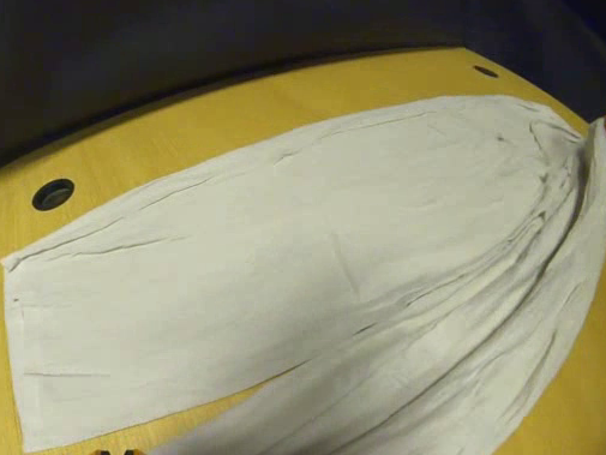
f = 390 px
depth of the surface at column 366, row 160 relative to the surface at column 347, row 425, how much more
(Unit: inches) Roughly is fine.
8 inches
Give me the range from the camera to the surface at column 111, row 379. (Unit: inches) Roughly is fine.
9 inches
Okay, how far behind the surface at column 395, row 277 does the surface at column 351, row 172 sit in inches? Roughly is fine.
4 inches
